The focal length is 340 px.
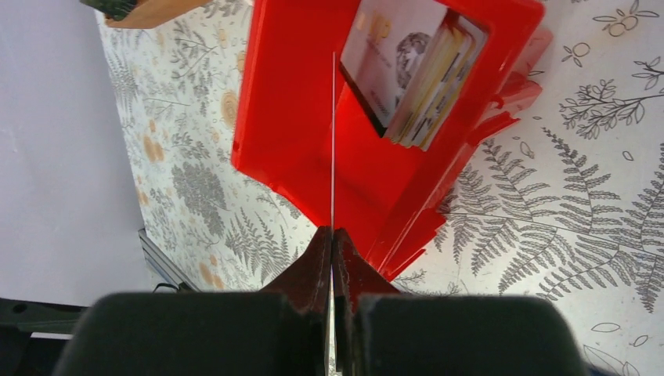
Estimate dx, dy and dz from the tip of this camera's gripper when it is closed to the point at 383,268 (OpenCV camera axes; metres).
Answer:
(0.023, 0.018, 0.010)

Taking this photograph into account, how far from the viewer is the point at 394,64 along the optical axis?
153mm

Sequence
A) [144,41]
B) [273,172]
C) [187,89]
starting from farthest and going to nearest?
[144,41]
[187,89]
[273,172]

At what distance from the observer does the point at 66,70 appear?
56.0cm

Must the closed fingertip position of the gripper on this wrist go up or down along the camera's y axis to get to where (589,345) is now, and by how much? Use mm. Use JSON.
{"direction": "down", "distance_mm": 64}

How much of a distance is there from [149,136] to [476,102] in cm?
53.9

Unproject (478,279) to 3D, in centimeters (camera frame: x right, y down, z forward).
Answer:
(8.9, 5.5, 21.1)

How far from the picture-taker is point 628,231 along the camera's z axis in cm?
15.2

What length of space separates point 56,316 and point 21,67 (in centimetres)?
48.4

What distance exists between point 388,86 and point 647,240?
5.26 inches

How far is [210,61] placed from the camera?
1.123ft

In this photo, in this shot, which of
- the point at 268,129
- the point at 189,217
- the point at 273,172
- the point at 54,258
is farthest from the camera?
the point at 54,258

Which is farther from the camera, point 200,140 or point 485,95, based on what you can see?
point 200,140

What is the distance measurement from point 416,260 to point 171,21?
1.185 feet

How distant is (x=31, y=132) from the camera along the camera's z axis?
0.56 meters

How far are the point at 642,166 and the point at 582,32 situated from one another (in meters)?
0.06

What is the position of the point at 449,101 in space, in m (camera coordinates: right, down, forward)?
(0.047, -0.037, 0.138)

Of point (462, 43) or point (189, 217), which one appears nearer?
point (462, 43)

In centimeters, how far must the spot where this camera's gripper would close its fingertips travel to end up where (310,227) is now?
16.5

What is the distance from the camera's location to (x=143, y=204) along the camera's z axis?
25.86 inches

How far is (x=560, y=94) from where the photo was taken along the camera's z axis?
6.05 inches

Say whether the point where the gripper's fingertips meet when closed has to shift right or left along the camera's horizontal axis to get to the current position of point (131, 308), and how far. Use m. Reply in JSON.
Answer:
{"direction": "left", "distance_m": 0.019}

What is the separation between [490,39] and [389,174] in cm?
13.7

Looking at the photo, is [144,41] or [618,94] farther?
[144,41]

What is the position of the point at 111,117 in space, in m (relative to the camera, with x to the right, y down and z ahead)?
(-0.420, -0.141, 0.631)

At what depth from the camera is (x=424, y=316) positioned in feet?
0.10

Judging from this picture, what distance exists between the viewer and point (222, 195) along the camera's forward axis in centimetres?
41.4
